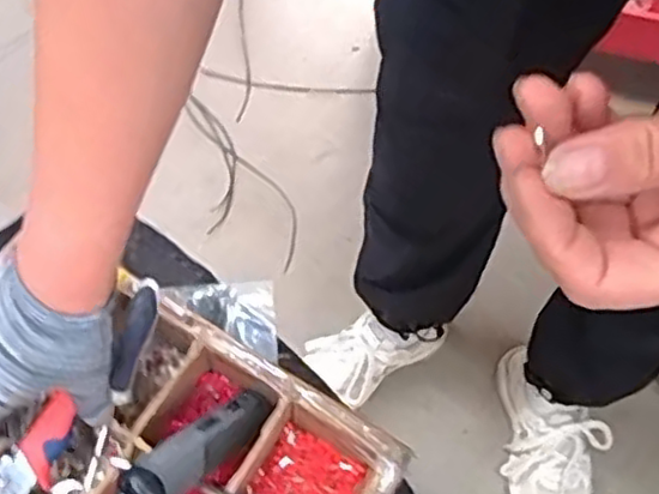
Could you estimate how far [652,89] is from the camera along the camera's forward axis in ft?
3.869

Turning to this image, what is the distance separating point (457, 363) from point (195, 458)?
690mm

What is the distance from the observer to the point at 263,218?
117.6cm

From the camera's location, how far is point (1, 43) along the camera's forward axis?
4.170 feet

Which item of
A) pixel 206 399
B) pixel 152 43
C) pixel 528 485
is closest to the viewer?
pixel 152 43

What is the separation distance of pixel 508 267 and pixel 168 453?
760 millimetres

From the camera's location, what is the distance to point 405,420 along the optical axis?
108.9 centimetres

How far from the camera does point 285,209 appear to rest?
3.916ft

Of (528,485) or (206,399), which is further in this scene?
(528,485)

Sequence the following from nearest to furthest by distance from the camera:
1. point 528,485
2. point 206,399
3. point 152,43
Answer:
point 152,43 < point 206,399 < point 528,485

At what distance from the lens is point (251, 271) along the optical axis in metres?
1.134

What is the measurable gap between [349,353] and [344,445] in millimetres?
454

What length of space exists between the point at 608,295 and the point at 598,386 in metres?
0.706

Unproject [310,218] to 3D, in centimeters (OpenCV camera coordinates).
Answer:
(-3.2, -3.8, 120.0)

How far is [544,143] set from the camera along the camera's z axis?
0.266 m

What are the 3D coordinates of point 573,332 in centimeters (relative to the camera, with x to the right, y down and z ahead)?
(28.0, 10.4, 93.6)

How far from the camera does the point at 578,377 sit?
922mm

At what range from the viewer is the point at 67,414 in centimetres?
49.9

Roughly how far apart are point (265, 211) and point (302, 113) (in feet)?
0.582

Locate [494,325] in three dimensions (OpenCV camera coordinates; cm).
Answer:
(22.9, 11.6, 112.7)

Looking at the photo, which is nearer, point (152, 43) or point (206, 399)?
point (152, 43)

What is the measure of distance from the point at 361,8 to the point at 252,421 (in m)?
0.932
